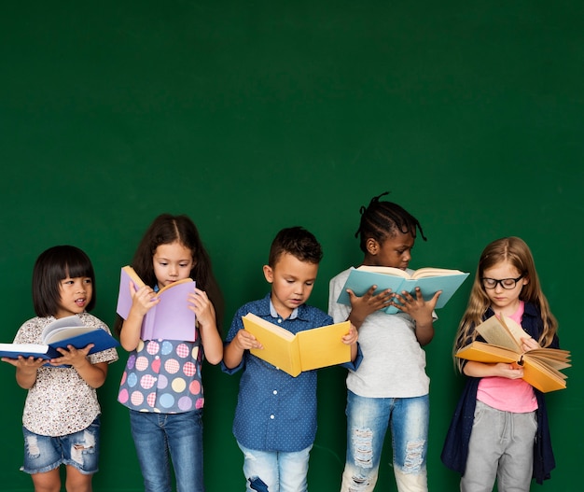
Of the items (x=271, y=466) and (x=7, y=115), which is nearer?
(x=271, y=466)

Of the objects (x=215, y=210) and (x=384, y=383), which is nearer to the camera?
(x=384, y=383)

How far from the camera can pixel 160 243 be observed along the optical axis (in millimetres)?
2225

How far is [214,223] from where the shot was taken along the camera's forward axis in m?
2.74

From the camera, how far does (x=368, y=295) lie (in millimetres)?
2141

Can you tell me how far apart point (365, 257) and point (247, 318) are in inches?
27.7

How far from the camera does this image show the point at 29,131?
271 centimetres

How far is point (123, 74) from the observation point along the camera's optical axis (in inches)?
107

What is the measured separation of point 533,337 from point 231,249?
1337 millimetres

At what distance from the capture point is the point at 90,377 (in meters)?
2.23

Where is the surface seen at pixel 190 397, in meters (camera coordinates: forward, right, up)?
(2.19, -0.37, -0.55)

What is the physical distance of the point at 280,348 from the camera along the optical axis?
1979 mm

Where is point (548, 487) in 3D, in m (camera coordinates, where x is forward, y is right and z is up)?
(2.81, 1.21, -1.14)

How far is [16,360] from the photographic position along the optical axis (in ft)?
6.95

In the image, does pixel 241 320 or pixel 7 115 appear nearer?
pixel 241 320

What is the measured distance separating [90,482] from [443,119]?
2.17 metres

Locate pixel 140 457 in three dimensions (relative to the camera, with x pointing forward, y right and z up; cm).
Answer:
(224, -57, -79)

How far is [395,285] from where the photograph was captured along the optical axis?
211cm

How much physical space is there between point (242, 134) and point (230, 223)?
16.2 inches

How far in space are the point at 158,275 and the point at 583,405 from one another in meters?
2.05

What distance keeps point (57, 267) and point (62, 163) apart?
65 centimetres
